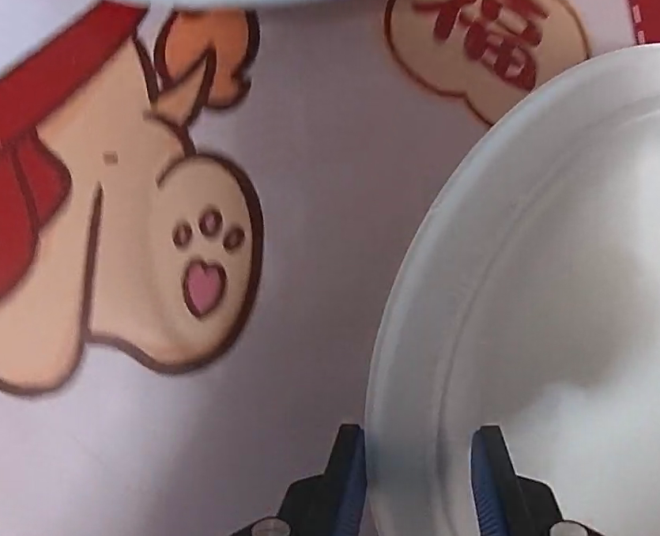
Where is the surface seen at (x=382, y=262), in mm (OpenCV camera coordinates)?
(16, -2, 147)

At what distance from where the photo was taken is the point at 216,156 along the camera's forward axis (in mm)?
141

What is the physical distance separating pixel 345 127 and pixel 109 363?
4.01 inches

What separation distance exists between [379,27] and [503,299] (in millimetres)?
97

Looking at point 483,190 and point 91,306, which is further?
point 91,306

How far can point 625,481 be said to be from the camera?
12.4cm

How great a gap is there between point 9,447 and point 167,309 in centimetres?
7.9

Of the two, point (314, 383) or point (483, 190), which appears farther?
point (314, 383)

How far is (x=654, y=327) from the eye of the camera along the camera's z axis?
0.124 meters

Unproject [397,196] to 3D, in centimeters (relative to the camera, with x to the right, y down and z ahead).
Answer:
(2.0, -2.2, 14.8)

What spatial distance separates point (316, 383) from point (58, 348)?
0.277 ft

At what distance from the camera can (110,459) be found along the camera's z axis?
0.138 metres

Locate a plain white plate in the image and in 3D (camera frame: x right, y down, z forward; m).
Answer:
[639, 305], at (0.091, 0.010, 0.123)

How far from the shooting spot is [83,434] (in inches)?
5.38

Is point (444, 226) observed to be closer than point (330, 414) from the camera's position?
Yes

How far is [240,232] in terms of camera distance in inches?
5.61

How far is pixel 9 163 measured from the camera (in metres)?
0.133

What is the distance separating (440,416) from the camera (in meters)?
0.120
